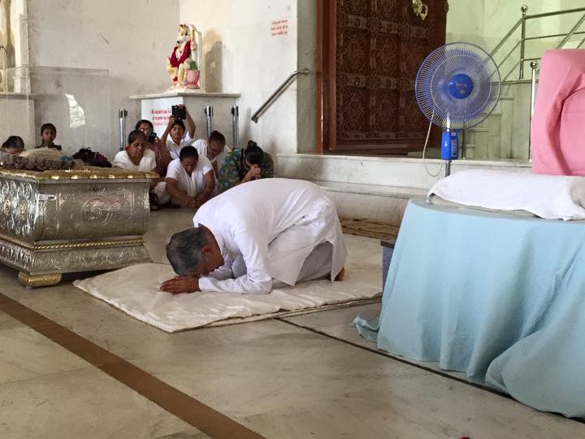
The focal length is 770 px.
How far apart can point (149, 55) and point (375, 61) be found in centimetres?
357

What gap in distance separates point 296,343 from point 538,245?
1.20 m

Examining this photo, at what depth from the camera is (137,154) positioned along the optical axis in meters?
8.00

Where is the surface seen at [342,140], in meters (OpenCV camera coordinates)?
(0.62, -0.99, 9.64)

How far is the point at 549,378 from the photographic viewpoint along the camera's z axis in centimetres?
258

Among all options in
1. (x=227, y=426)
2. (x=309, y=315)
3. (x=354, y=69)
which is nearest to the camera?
(x=227, y=426)

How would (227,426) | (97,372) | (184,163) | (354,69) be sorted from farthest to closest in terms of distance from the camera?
(354,69) > (184,163) > (97,372) > (227,426)

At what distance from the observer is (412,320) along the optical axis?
3110mm

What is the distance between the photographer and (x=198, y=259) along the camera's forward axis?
13.0 ft

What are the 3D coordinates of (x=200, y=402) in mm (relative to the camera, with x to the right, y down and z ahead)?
(-320, 636, 2659)

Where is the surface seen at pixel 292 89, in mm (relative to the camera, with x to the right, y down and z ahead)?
(-6, -1600, 9457)

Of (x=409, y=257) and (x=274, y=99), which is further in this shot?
(x=274, y=99)

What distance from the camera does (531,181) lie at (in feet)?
9.23

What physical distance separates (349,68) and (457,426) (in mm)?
7609

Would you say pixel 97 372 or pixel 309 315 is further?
pixel 309 315

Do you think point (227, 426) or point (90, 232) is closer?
point (227, 426)

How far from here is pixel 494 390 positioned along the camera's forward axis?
9.09 feet

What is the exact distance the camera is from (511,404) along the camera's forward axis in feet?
8.66

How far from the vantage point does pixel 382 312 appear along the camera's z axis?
334cm

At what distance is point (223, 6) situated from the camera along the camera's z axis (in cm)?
1049

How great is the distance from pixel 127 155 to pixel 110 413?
589 centimetres

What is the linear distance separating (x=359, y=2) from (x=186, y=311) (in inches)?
265

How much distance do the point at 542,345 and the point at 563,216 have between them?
0.43 meters
